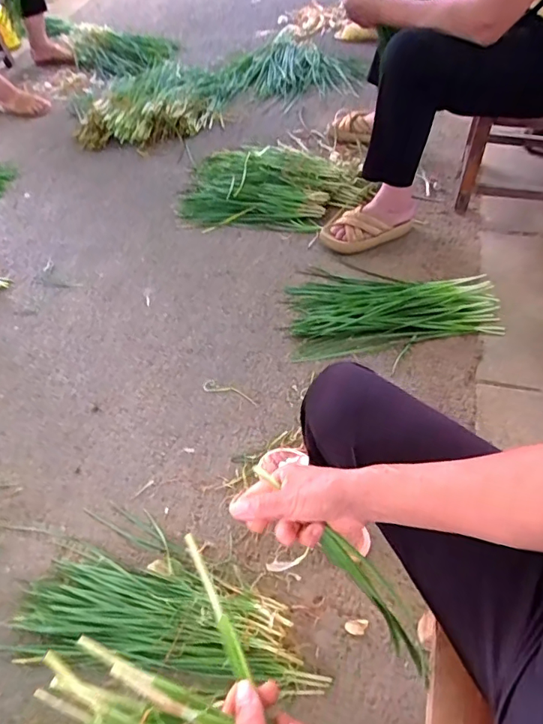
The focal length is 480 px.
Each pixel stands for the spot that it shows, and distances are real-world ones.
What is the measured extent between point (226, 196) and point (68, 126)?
2.654ft

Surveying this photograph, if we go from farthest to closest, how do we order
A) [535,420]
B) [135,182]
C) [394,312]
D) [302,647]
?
[135,182] → [394,312] → [535,420] → [302,647]

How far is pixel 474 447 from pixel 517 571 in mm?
113

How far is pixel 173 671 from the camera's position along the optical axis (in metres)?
0.714

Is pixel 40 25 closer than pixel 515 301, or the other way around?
pixel 515 301

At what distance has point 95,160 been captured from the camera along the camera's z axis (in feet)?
5.168

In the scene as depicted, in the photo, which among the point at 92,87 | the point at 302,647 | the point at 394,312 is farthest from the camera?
the point at 92,87

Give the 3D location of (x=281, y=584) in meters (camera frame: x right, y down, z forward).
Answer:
(0.016, 0.363, 0.787)

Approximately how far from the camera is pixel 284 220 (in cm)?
134.9

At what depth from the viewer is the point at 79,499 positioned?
90.1 centimetres

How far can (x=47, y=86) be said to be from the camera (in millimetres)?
2017

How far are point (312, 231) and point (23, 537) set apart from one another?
0.982 metres

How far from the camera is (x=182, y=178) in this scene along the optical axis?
4.985 ft

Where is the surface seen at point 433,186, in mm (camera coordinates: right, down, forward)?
(480, -520, 1431)

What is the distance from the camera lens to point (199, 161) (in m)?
1.579

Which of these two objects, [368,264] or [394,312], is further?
[368,264]

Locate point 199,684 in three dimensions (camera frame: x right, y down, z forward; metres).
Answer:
(-0.105, 0.472, 0.708)

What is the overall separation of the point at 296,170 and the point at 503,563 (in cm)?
123.6

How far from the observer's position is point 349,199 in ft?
4.543

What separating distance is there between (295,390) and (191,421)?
22.1 cm

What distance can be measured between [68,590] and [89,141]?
4.818 ft

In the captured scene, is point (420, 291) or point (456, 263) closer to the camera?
point (420, 291)

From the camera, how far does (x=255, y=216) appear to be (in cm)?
135.7
